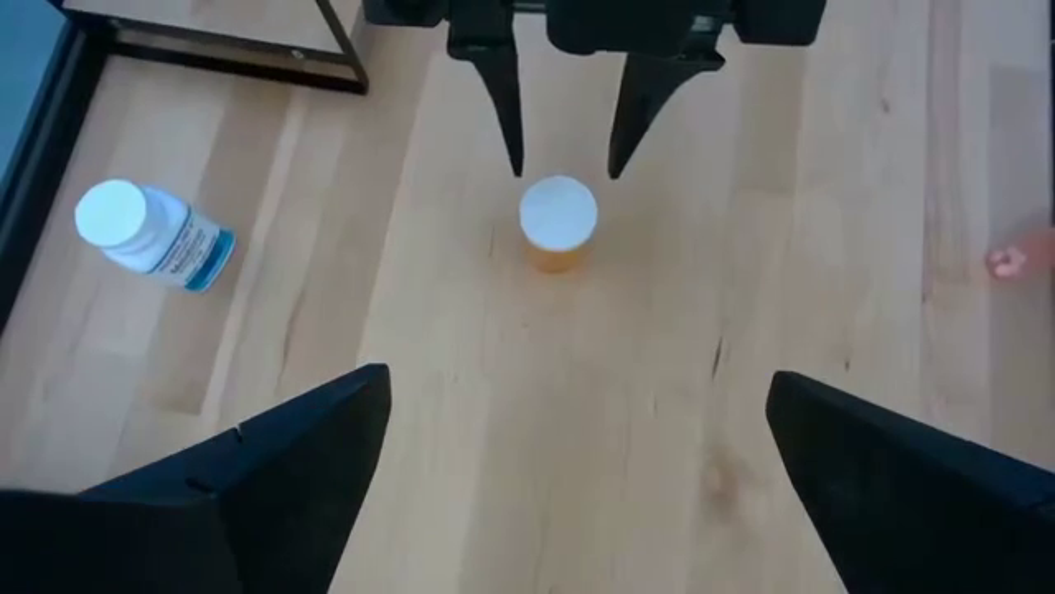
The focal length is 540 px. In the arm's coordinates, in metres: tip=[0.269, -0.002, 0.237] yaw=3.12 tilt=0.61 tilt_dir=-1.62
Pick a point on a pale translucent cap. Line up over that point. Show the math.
Pale translucent cap: pixel (557, 205)
Spot straight below the gripper: (542, 428)
Error right in the image ~ 0.007 m
Error up in the image ~ 0.125 m
Image right, in the arm's axes = (cos(yaw), sin(yaw)) = (cos(3.12), sin(3.12)) = (-1.000, 0.022)
Image up, in the arm's axes = (-sin(yaw), cos(yaw)) = (-0.022, -1.000)
Move = error right * image right + error up * image up = 0.007 * (-1.000, 0.022) + 0.125 * (-0.022, -1.000) = (-0.010, -0.125) m
New position = tip + move = (0.269, -0.002) + (-0.010, -0.125) = (0.259, -0.127) m
Distance to move = sqrt((-0.010)**2 + (-0.125)**2) = 0.125 m
Lined up before moving (within 0.02 m)? 0.125 >= 0.02, so no
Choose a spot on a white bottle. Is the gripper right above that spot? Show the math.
White bottle: pixel (137, 221)
Spot straight below the gripper: (542, 428)
Error right in the image ~ -0.225 m
Error up in the image ~ 0.107 m
Image right, in the arm's axes = (cos(yaw), sin(yaw)) = (cos(3.12), sin(3.12)) = (-1.000, 0.022)
Image up, in the arm's axes = (-sin(yaw), cos(yaw)) = (-0.022, -1.000)
Move = error right * image right + error up * image up = -0.225 * (-1.000, 0.022) + 0.107 * (-0.022, -1.000) = (0.223, -0.112) m
New position = tip + move = (0.269, -0.002) + (0.223, -0.112) = (0.492, -0.114) m
Distance to move = sqrt(0.223**2 + (-0.112)**2) = 0.250 m
Lined up (within 0.02 m)? 0.250 >= 0.02, so no
